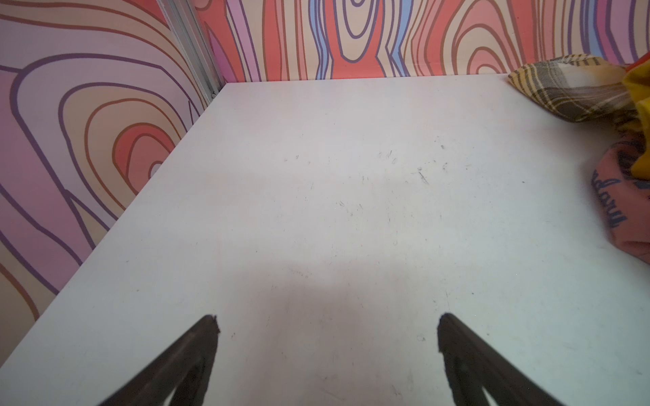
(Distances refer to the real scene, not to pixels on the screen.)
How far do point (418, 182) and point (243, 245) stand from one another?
180mm

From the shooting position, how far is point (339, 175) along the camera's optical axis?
25.0 centimetres

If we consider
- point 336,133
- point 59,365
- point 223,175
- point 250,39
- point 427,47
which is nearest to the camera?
point 59,365

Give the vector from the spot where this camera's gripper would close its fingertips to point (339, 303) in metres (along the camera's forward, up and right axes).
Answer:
(0.073, -0.021, 0.010)

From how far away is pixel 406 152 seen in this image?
0.862 ft

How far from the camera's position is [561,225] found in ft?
0.62

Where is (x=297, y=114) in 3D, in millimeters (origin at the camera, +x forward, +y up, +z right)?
(335, 117, -43)

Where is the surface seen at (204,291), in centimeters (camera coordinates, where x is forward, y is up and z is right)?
(18.3, -6.9, -9.8)

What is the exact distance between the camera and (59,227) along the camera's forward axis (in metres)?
0.24

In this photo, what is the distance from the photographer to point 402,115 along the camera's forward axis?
1.008 ft

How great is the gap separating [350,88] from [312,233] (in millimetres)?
255

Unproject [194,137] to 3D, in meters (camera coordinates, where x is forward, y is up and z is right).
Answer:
(0.321, 0.081, -0.187)

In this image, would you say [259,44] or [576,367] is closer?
[576,367]

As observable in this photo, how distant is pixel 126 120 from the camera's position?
0.30 meters

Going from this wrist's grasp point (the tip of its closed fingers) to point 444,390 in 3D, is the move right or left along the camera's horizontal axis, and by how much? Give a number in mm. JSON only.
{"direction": "right", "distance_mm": 69}

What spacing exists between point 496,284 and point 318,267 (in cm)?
13.2

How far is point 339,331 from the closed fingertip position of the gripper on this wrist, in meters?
0.07

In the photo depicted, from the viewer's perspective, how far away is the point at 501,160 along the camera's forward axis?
0.24 meters

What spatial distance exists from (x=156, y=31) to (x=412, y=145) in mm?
402

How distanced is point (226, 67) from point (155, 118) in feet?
0.55

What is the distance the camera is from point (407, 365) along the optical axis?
0.462ft

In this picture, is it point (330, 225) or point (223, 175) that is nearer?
point (330, 225)

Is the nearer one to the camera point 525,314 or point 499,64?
point 525,314

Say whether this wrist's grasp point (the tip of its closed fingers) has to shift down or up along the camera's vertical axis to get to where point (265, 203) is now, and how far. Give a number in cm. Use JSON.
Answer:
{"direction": "up", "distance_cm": 4.7}

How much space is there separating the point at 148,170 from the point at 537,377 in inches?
17.97

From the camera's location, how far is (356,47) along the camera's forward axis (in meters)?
0.38

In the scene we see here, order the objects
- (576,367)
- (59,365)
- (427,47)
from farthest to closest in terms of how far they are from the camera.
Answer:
(427,47), (59,365), (576,367)
